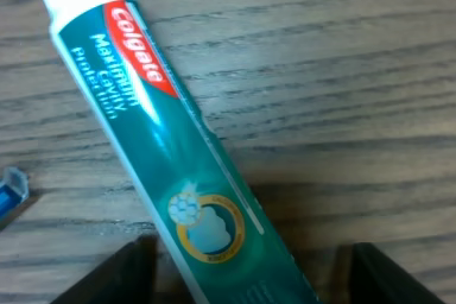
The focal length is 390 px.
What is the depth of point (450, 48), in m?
0.11
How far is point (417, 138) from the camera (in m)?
0.11
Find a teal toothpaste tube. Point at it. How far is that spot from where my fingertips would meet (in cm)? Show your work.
Where the fingertips would meet: pixel (242, 265), depth: about 9.5 cm
Teal toothpaste tube: pixel (255, 298), depth: about 8.5 cm
Forward = object depth - fingertip depth = 8.5 - 9.5 = -1.0 cm
Right of the fingertips: about 0.3 cm
Down from the fingertips: about 0.4 cm
Straight-line distance = sqrt(forward^2 + right^2 + down^2) = sqrt((-1.0)^2 + 0.3^2 + 0.4^2) = 1.1 cm
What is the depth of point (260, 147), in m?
0.11
